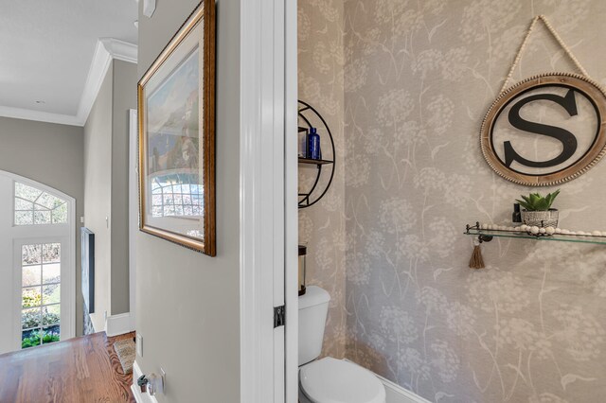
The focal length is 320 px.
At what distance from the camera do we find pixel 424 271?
1700 millimetres

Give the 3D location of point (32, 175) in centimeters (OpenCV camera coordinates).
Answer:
(-360, -35, 425)

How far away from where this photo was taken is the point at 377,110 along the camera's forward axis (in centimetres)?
192

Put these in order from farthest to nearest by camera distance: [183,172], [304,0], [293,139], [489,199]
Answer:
[304,0] > [489,199] > [183,172] > [293,139]

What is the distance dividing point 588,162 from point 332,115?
4.30 feet

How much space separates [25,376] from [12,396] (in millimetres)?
238

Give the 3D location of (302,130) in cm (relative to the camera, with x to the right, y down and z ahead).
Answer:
(0, -41, 185)

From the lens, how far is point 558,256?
1287 millimetres

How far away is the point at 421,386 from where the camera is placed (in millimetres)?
1709

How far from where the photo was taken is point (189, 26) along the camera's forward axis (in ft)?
3.69

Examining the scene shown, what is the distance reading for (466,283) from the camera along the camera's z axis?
5.07 feet

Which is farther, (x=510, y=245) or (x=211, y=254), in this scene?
(x=510, y=245)

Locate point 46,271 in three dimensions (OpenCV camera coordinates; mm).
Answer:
(-3452, 951, 4305)

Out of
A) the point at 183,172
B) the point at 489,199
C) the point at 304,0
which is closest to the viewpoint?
the point at 183,172

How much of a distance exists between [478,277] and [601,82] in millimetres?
907

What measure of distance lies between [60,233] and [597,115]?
555 cm

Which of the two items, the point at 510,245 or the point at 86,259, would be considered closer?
the point at 510,245

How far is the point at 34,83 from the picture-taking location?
342 cm

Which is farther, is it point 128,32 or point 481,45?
point 128,32

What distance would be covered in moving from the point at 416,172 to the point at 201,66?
1.20 meters

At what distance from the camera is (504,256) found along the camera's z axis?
1435mm

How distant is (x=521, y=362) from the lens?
1.37 meters

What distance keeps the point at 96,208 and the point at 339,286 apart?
2907mm
